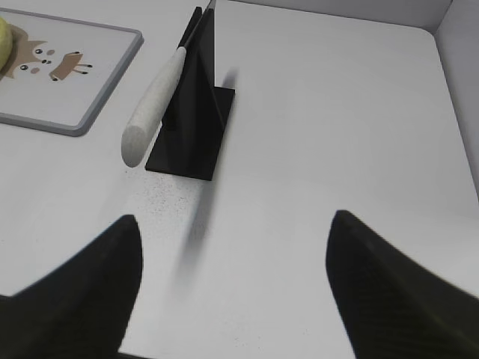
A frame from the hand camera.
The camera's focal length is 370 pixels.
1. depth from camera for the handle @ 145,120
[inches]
approximately 11 inches
